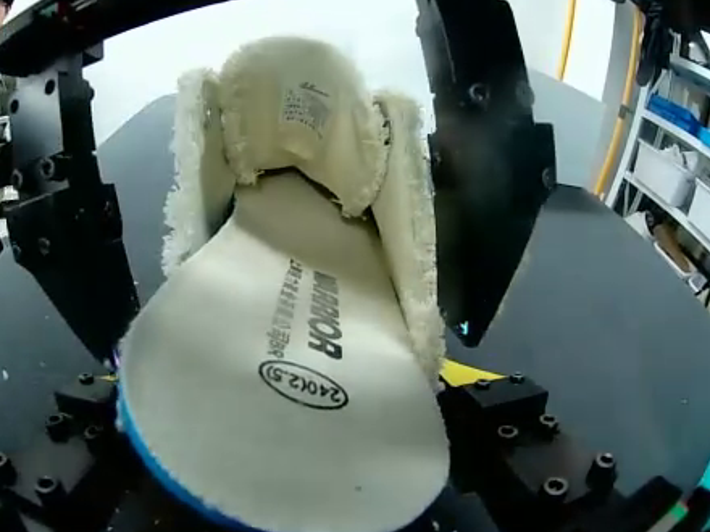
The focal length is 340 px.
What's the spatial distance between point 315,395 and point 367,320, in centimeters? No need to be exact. 3
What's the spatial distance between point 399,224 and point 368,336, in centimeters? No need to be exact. 3
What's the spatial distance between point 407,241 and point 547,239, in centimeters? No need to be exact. 24
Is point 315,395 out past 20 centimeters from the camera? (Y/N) N
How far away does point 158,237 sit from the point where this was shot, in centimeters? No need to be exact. 18
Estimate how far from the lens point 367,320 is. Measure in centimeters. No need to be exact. 9
